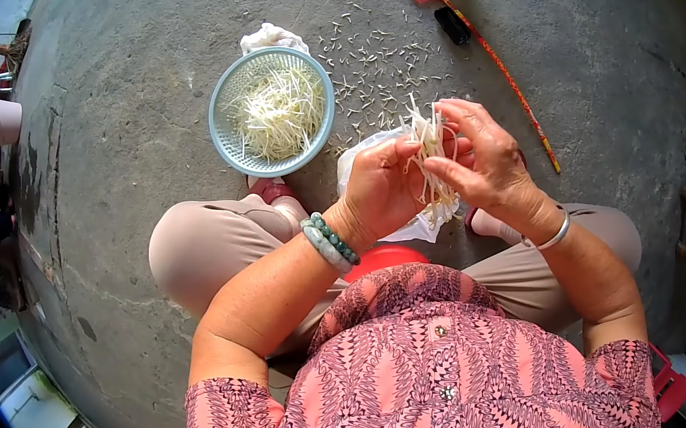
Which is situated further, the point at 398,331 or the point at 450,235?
the point at 450,235

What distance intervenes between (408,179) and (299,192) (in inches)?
17.59

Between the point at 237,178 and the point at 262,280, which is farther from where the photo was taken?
the point at 237,178

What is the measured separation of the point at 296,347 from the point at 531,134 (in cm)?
75.2

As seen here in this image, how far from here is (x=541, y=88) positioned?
0.60 metres

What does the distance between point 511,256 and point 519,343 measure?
0.751 ft

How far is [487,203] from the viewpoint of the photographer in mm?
233

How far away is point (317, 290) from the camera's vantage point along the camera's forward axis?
27.8 cm

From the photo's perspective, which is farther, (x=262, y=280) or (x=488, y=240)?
(x=488, y=240)

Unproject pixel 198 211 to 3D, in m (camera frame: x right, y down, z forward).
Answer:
(-0.163, 0.000, 0.290)

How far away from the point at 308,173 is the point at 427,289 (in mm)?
446

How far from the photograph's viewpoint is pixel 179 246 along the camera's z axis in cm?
26.1

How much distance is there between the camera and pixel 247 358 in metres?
0.23

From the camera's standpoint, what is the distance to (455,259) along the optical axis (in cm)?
71.5

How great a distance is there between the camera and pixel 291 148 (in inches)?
25.18

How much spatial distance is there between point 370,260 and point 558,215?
475mm

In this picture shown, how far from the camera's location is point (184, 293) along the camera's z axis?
0.26 meters

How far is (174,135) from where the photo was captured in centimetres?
71.7

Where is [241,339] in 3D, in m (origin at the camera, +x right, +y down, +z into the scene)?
(-0.100, 0.120, 0.242)

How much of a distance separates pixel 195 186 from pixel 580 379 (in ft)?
2.95

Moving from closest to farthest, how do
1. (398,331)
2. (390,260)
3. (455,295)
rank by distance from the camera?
(398,331) < (455,295) < (390,260)

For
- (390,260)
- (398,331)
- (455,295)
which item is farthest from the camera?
(390,260)

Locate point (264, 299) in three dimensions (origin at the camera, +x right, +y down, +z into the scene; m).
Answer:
(-0.075, 0.081, 0.251)
